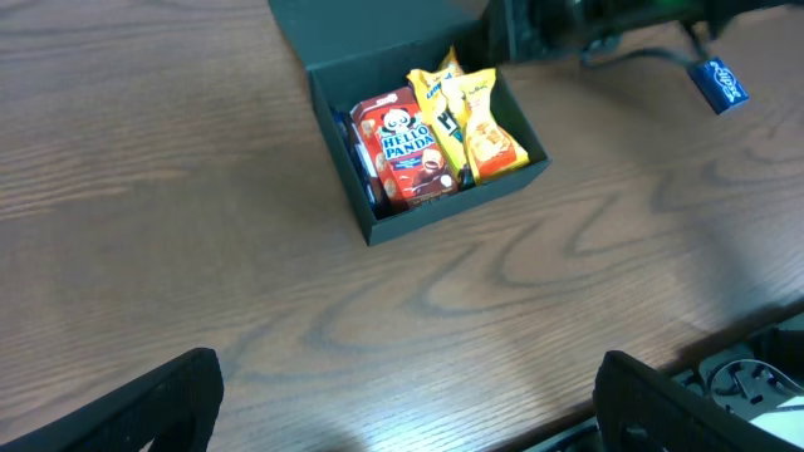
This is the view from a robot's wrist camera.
**If the items were listed from top to bottom as they appear in the image, would the lid come before the yellow packet at pixel (x=495, y=152)?**
Yes.

**Poking the yellow packet at pixel (x=495, y=152) so it drifts away from the small blue packet at pixel (x=712, y=77): right or left side, as the camera sees it?**
Right.

**If a cloth were dragged sideways across the view toward the right, which would be the final one it met, the yellow packet at pixel (x=495, y=152) or the lid?**
The yellow packet.

**Looking at a see-through print of this image from behind, is the lid to the left or right of the small blue packet at pixel (x=712, y=77)?**
Right.

